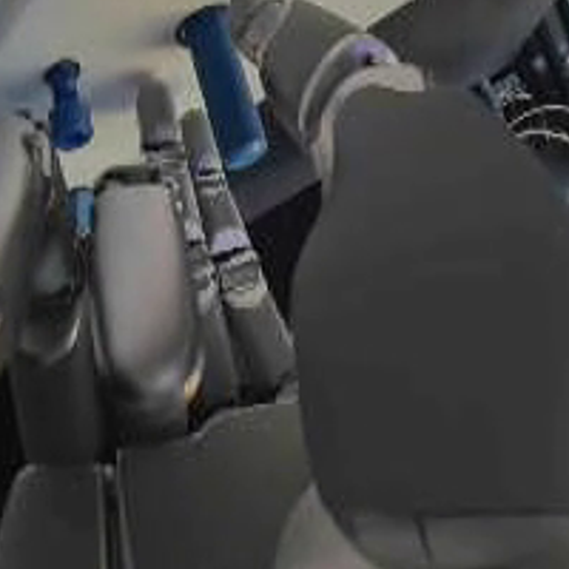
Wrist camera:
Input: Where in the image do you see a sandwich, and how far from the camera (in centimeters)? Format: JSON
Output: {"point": null, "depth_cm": null}
